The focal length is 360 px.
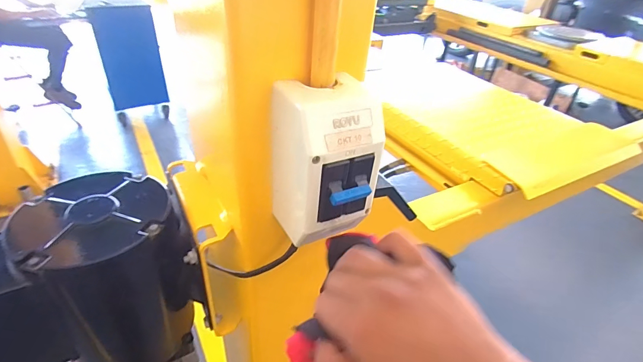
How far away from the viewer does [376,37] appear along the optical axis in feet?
5.55

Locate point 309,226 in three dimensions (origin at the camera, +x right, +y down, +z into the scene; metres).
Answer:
(-0.010, 0.038, 0.299)

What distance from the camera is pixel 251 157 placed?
33.0 centimetres

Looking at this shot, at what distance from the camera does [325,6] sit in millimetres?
259

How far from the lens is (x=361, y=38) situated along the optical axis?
309mm

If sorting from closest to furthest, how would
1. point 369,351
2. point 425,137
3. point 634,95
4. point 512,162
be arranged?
point 369,351 < point 512,162 < point 425,137 < point 634,95

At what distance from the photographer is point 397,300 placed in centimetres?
22.7

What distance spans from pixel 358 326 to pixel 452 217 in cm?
59.7

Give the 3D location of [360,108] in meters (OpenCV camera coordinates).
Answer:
(0.030, -0.055, 0.273)

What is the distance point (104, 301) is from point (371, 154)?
0.40 metres

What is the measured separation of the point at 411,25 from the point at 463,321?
262.9 cm

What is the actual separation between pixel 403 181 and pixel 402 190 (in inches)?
1.04

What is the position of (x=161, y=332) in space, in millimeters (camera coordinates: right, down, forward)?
(-223, 210, 498)

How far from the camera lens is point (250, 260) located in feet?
1.30

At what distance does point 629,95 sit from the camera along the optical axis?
5.835ft

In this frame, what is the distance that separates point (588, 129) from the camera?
100.0 centimetres

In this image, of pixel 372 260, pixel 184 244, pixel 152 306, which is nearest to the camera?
pixel 372 260

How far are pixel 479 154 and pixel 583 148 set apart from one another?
12.11 inches

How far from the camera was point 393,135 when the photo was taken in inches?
41.68

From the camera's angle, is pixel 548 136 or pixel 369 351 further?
pixel 548 136

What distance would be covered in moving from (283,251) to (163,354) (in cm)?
26.4

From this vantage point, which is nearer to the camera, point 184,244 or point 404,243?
point 404,243

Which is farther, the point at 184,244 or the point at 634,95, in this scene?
the point at 634,95
